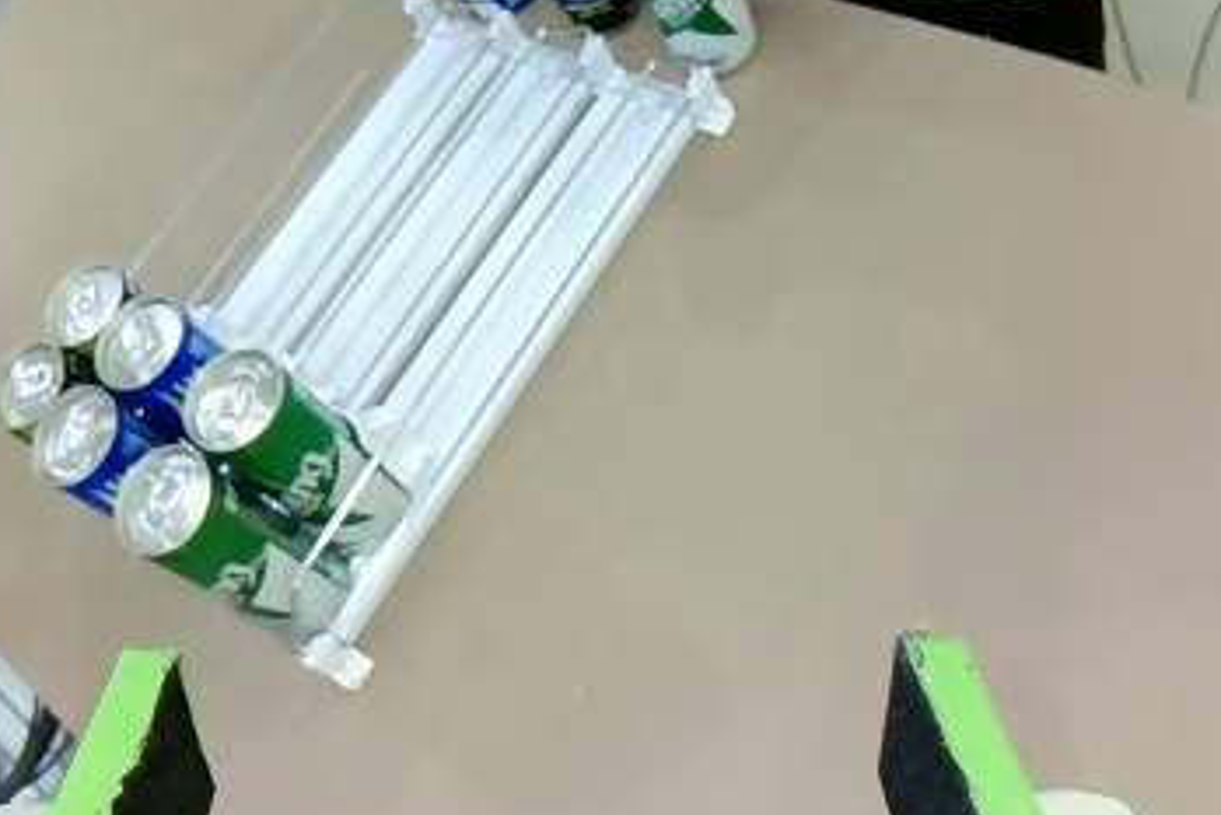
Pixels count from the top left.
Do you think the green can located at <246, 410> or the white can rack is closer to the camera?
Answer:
The nearer one is the green can.
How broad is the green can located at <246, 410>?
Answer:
About 5.0 cm, judging by the image.
